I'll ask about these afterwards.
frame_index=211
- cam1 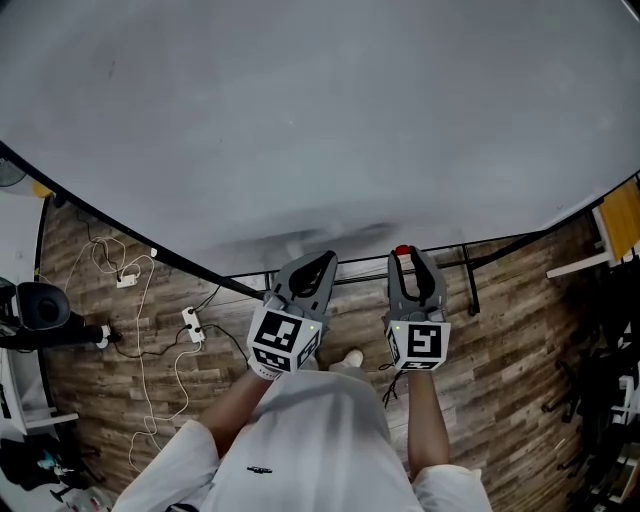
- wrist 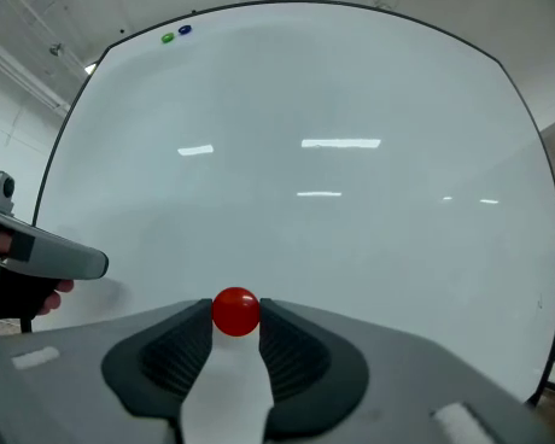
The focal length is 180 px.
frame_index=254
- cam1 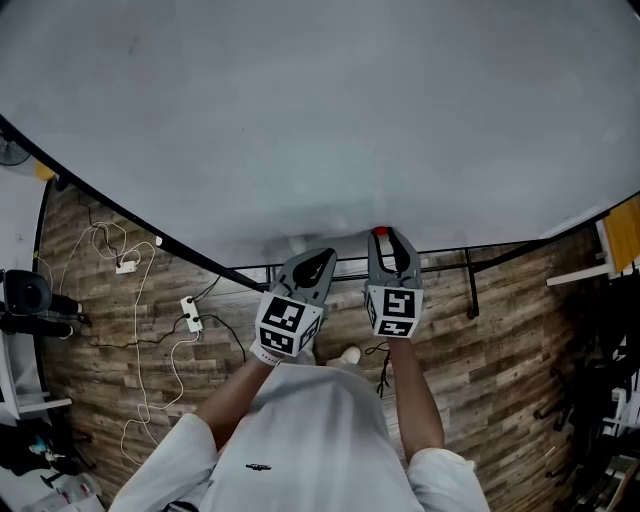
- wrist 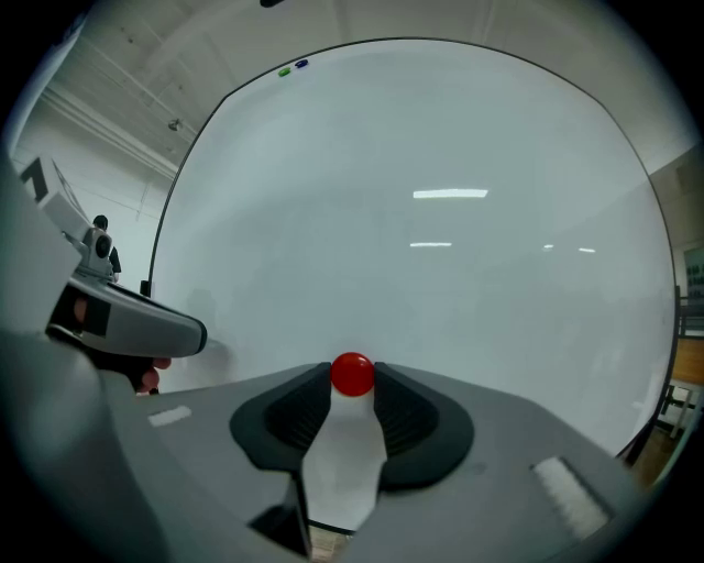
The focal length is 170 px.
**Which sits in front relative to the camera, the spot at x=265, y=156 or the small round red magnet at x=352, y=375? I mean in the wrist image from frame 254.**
The small round red magnet at x=352, y=375

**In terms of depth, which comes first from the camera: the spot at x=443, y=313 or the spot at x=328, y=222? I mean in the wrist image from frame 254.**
The spot at x=443, y=313

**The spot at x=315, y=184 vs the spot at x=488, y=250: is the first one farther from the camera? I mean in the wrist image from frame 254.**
Yes

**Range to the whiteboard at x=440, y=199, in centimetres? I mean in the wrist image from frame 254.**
About 10.8 cm

